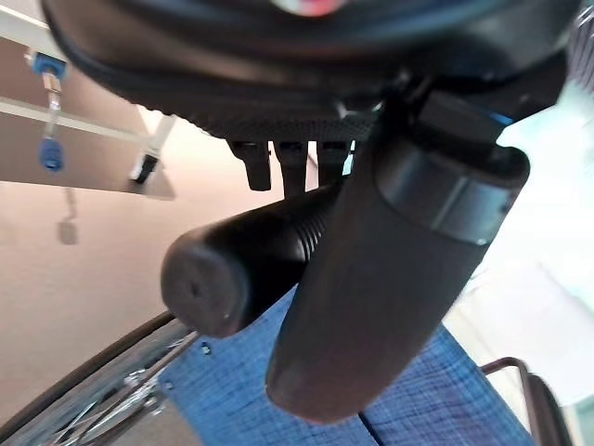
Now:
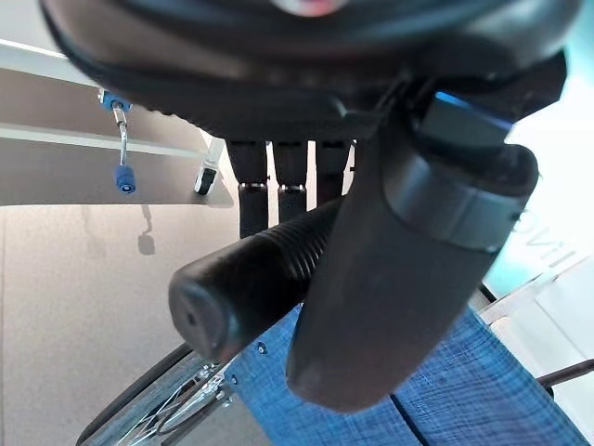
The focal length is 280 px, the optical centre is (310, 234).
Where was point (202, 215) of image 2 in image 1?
[138, 205]
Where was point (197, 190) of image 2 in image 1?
[134, 178]
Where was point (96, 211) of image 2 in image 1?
[8, 189]
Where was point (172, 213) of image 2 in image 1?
[102, 200]
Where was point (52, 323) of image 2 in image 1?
out of view
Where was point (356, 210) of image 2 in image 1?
on the gripper
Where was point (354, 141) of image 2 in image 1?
on the gripper
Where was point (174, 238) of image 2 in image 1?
[103, 228]
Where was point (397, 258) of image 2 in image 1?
on the gripper
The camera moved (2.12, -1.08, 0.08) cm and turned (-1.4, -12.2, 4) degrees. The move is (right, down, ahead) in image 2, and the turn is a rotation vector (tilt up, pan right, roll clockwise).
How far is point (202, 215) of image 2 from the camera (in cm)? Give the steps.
Match in image 1: (138, 205)
Lens distortion: small
Without the rotation = (138, 205) rotated by (1.4, 12.2, -4) degrees = (210, 210)
Disparity in x = 210 - 202 = 8 px, too small to triangulate
Depth ≈ 69.9 cm
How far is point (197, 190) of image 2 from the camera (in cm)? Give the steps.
Match in image 1: (134, 178)
Lens distortion: small
Without the rotation = (134, 178) rotated by (1.4, 12.2, -4) degrees = (205, 186)
Disparity in x = 205 - 197 = 8 px, too small to triangulate
Depth ≈ 74.0 cm
